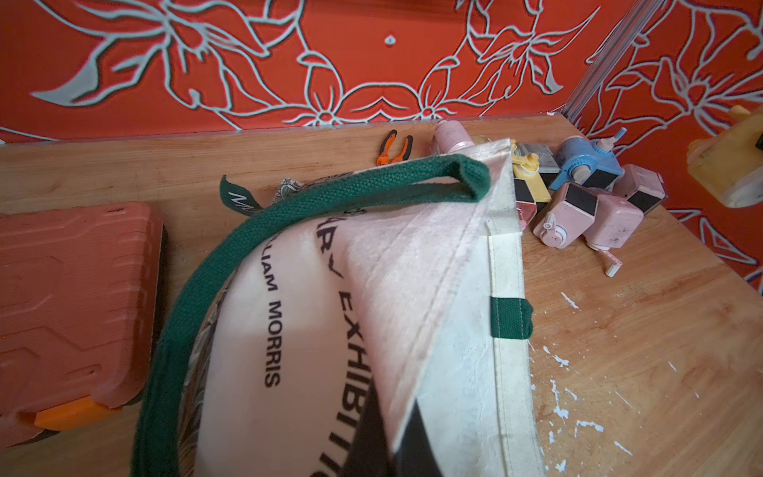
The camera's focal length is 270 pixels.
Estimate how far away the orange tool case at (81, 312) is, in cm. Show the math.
Actual size ≈ 19.0 cm
Edges: (81, 207), (81, 426)
Size in the image = 426 − 207 = 219 px
Distance from the camera = focal length × actual size ÷ size in the image = 270 × 19.0 ÷ 219 = 23.4 cm
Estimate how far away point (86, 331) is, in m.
0.216
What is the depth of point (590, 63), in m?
0.662
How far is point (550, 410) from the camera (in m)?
0.295
